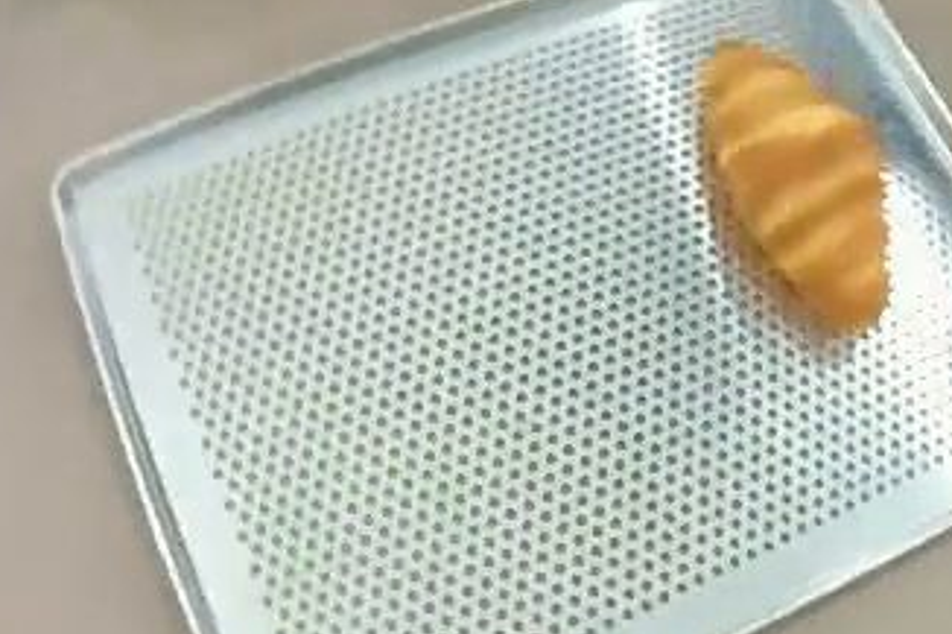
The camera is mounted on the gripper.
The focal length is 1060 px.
**Question:** To be placed on the perforated metal tray located at (451,357), does the bread located at (798,182) have to go down or up in the frame?
**Answer:** Down.

**Question:** Is the bread located at (798,182) narrow enough for a 0.1 m grip?
**Answer:** Yep.

**Question:** In the photo, is the bread located at (798,182) right or left of the perforated metal tray located at (451,357)?
**Answer:** Right.

